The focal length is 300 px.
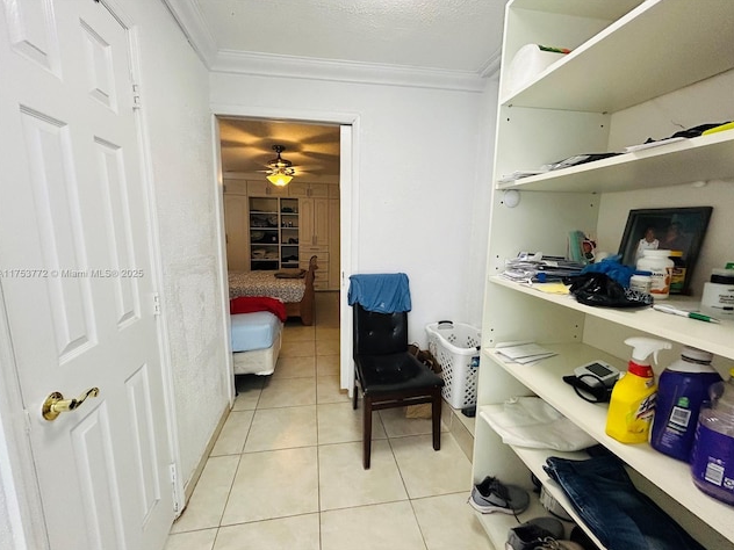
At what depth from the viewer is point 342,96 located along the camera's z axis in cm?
207

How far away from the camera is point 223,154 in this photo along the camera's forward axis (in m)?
4.29

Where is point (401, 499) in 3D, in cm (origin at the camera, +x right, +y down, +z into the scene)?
(18, 114, 154)

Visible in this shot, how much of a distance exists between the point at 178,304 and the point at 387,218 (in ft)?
4.71

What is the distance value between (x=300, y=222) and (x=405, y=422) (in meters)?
4.94

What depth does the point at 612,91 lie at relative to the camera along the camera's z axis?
0.99 metres

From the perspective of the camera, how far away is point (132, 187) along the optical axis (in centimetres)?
110

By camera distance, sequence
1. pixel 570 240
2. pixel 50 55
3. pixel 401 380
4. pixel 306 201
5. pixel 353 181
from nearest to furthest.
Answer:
pixel 50 55, pixel 570 240, pixel 401 380, pixel 353 181, pixel 306 201

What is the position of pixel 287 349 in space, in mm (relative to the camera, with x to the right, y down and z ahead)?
(-892, 837, 3386)

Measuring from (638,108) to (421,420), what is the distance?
2.05m

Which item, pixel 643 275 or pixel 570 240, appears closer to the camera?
pixel 643 275

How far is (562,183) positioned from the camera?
1054 mm

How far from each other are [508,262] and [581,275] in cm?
32

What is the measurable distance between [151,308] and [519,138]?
1.61 metres

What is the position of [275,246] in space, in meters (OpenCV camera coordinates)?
(-1.93, -0.61, 6.38)

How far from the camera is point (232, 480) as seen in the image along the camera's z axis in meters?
1.63

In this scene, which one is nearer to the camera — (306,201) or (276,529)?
(276,529)

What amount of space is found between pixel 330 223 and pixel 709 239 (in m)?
5.86

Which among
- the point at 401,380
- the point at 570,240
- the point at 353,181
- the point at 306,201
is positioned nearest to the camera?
the point at 570,240

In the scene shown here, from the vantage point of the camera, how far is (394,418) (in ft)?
7.20

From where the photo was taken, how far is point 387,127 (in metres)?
2.14

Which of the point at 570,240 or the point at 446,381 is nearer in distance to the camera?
the point at 570,240

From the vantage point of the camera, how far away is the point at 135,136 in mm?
1119
